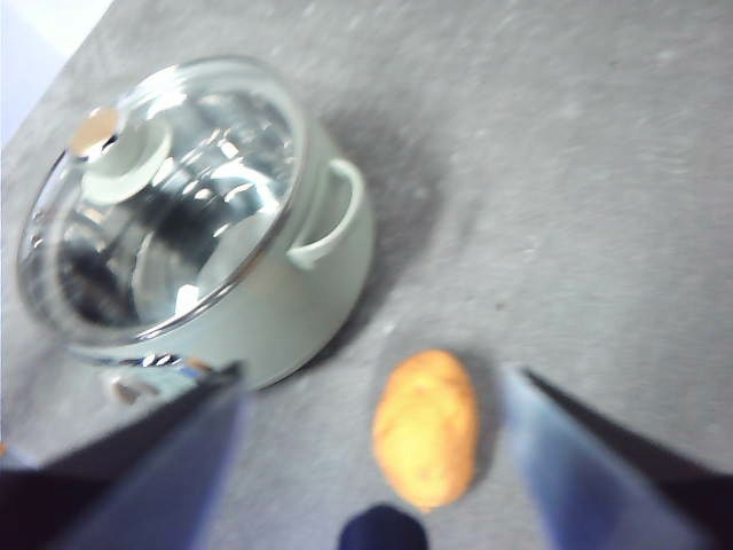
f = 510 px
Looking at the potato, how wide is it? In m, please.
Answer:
About 0.066 m
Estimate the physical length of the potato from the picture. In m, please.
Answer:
About 0.096 m
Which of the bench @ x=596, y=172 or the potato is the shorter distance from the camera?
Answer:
The potato
